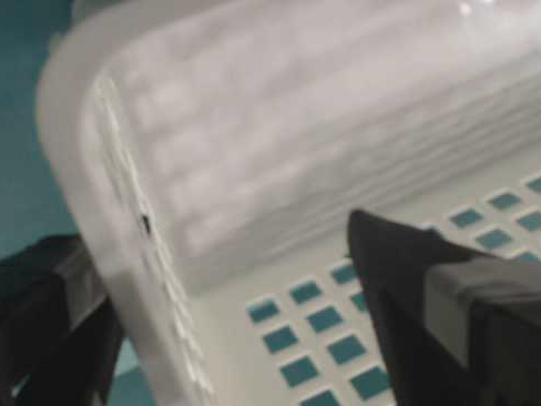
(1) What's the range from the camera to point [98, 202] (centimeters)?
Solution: That's 8.8cm.
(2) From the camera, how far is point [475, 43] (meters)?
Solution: It's 0.243m away.
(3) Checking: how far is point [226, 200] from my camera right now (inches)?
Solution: Its depth is about 9.3in.
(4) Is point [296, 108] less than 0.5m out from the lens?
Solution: yes
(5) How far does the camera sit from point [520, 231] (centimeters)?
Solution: Looks like 23.8cm.
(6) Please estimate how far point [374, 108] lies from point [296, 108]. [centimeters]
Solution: Around 2.8cm.
